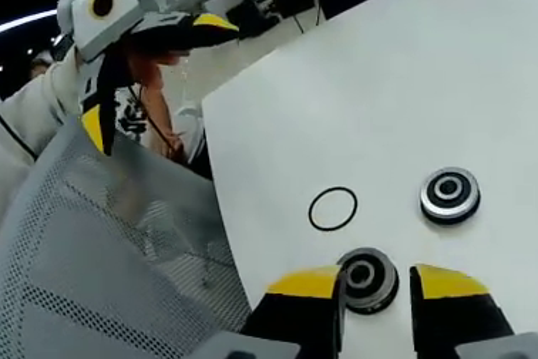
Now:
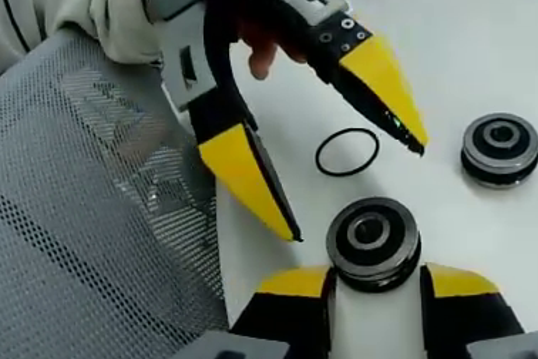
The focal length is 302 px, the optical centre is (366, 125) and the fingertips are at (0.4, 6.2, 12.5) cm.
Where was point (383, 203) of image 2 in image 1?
[367, 252]
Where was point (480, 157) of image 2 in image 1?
[434, 208]
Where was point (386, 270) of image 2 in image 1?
[374, 300]
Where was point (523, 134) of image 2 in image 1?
[465, 185]
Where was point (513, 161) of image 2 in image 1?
[460, 207]
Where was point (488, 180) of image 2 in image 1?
[444, 222]
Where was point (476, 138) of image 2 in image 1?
[429, 192]
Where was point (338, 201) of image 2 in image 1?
[332, 251]
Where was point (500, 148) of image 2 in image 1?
[448, 199]
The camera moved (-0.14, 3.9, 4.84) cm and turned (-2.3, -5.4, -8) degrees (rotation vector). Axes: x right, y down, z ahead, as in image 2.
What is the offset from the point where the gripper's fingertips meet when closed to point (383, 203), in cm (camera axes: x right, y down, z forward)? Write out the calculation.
In image 1: (367, 252)
Lens distortion: too large to triangulate
Depth ≈ 13.8 cm
Right of the camera = (x - centre x) × depth / focal length = (383 - 366) × 13.8 / 302 = 0.8 cm
Down from the camera = (y - centre y) × depth / focal length = (203 - 125) × 13.8 / 302 = 3.6 cm
Offset = (right, down, depth) - fingertips = (0.8, 3.6, 13.8) - (0.4, 6.2, 12.5) = (0.4, -2.6, 1.3) cm
Between the fingers? no
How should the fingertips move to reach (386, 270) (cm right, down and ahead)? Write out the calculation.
In image 1: (374, 300)
Lens distortion: too large to triangulate
Depth ≈ 11.3 cm
Right of the camera ≈ 0.8 cm
Down from the camera ≈ 5.9 cm
Offset = (right, down, depth) - fingertips = (0.8, 5.9, 11.3) - (0.4, 6.2, 12.5) = (0.4, -0.3, -1.2) cm
Between the fingers? yes
